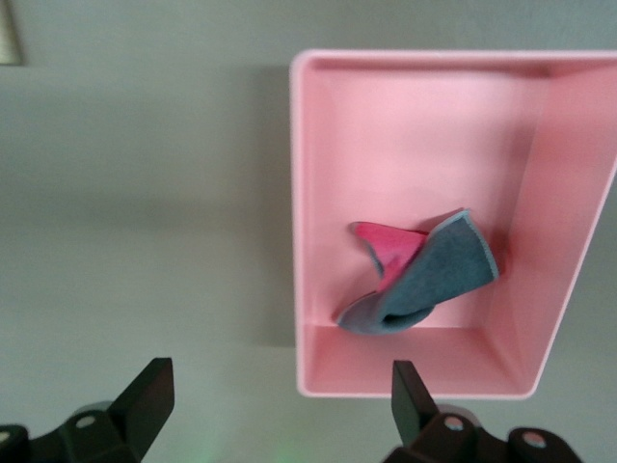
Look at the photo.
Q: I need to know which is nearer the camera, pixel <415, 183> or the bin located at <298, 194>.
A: The bin located at <298, 194> is in front.
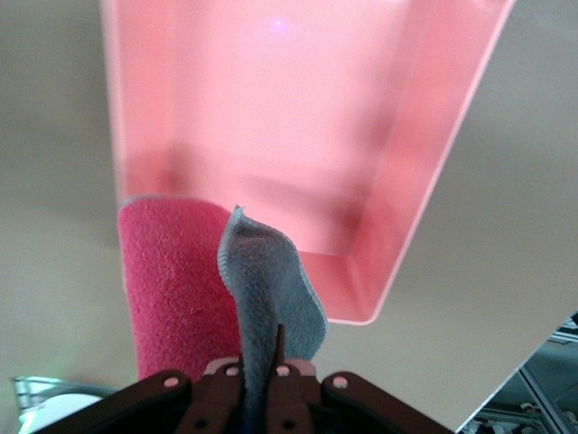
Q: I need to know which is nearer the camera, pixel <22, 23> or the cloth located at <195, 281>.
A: The cloth located at <195, 281> is in front.
